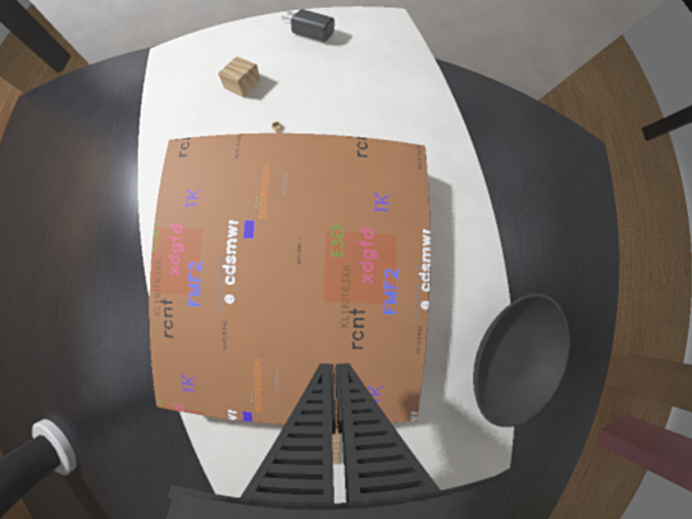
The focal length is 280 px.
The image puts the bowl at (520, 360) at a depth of 27 cm.
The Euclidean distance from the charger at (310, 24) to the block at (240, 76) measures 11 cm.
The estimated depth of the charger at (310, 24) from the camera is 24 cm.
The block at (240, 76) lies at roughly 23 cm from the camera.
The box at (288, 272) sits 20 cm from the camera.
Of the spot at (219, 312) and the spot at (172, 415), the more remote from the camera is the spot at (172, 415).
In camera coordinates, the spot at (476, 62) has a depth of 47 cm.
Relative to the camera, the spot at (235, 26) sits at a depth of 26 cm.
